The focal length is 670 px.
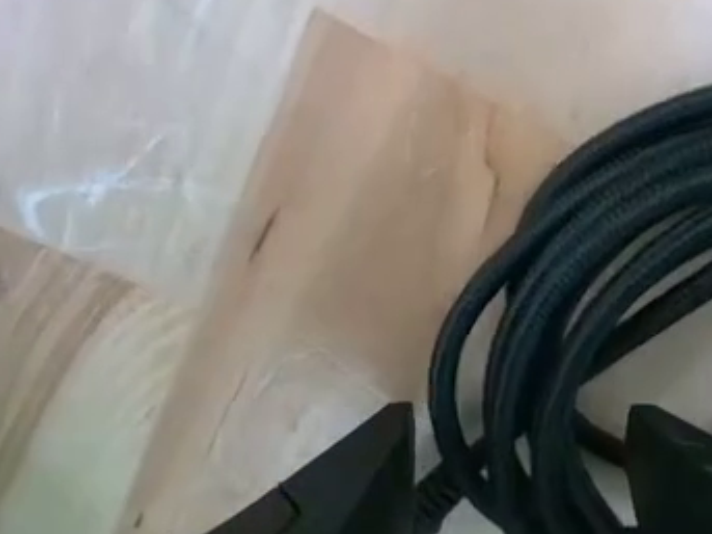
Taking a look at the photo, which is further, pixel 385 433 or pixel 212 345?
pixel 212 345

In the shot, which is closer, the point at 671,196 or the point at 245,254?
the point at 671,196

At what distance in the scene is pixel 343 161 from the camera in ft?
0.368

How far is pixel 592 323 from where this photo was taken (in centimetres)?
9.9

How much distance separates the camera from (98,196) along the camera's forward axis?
117 millimetres

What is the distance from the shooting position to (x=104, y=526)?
0.138 meters

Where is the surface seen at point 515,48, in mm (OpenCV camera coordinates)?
(25, -34, 105)

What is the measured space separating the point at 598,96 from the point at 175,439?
98 millimetres

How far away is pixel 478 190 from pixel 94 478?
91 millimetres

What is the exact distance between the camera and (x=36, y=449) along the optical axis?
0.133m

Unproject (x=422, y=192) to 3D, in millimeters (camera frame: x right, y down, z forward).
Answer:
(11, -12, 113)

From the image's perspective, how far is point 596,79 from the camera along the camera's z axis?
105 mm

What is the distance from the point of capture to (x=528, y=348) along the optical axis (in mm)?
102

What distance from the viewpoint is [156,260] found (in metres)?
0.120

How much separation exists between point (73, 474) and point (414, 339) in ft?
0.231

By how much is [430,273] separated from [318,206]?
2.2cm

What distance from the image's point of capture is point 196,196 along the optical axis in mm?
116

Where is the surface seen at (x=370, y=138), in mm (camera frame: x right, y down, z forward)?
(3, -21, 111)

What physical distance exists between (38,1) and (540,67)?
7.5cm

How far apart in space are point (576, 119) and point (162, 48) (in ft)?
0.212
